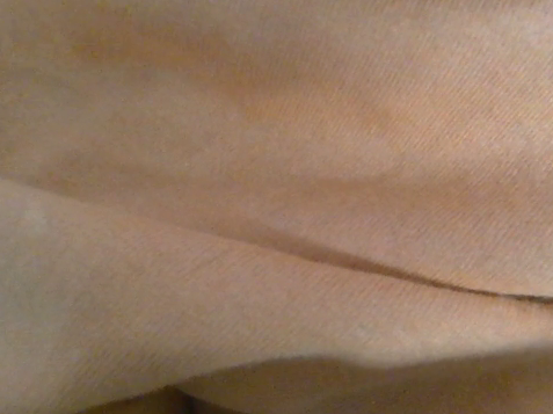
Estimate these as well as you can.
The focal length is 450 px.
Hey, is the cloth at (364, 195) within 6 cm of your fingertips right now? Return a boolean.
True
